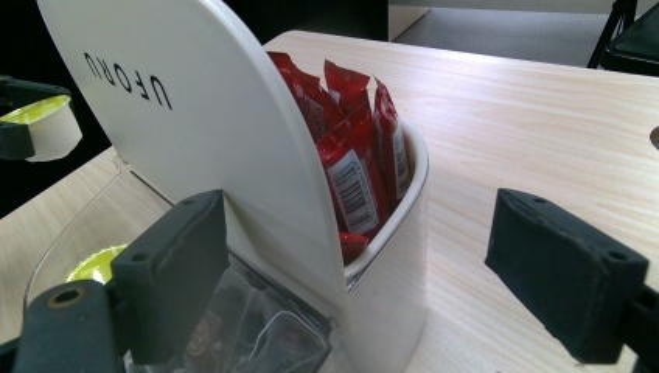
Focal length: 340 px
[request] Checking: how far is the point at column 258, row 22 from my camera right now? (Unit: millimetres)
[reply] Its depth is about 924 millimetres.
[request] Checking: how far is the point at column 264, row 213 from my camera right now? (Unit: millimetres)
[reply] Its depth is about 82 millimetres.
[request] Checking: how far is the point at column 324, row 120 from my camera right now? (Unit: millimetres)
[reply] Its depth is about 135 millimetres.
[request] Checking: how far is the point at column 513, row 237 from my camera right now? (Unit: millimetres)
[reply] Its depth is about 84 millimetres.
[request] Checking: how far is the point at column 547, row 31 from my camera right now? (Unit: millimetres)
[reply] Its depth is about 1490 millimetres.
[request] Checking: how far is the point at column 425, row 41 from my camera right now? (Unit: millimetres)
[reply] Its depth is about 1701 millimetres.
